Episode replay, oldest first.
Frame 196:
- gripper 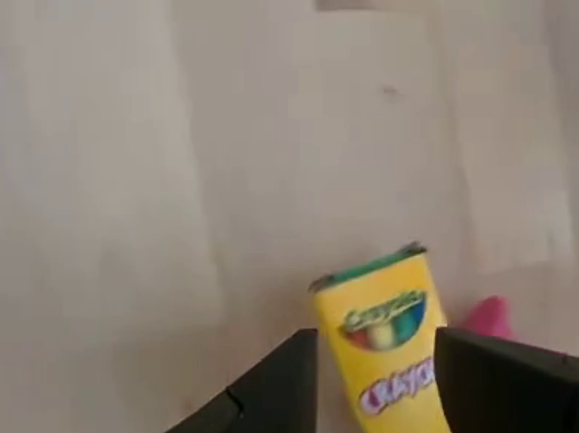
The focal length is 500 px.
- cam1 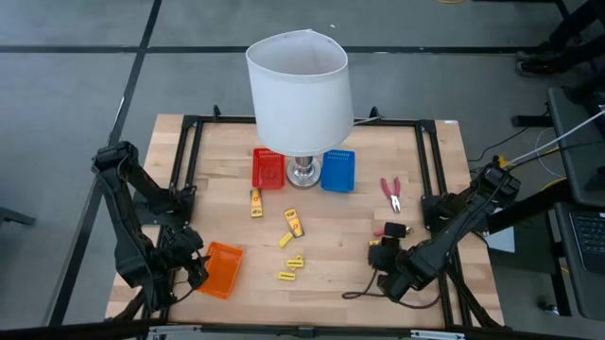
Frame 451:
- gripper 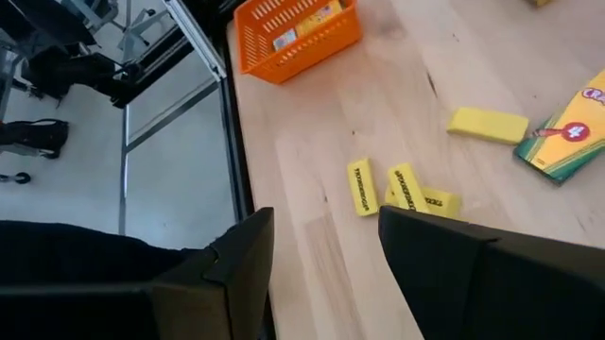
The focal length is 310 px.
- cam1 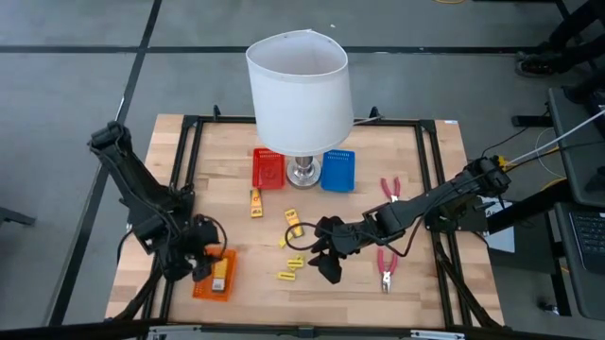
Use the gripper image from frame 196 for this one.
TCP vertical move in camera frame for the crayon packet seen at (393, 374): Down
